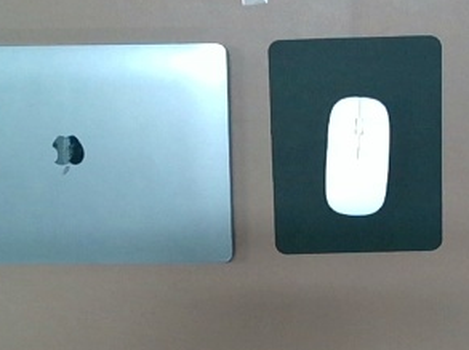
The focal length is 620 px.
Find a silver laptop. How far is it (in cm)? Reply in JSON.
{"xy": [64, 152], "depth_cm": 58.9}
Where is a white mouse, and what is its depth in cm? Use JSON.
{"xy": [360, 123], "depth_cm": 59.3}
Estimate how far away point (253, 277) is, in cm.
61.5
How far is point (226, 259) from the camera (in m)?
0.603
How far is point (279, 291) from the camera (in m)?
0.616
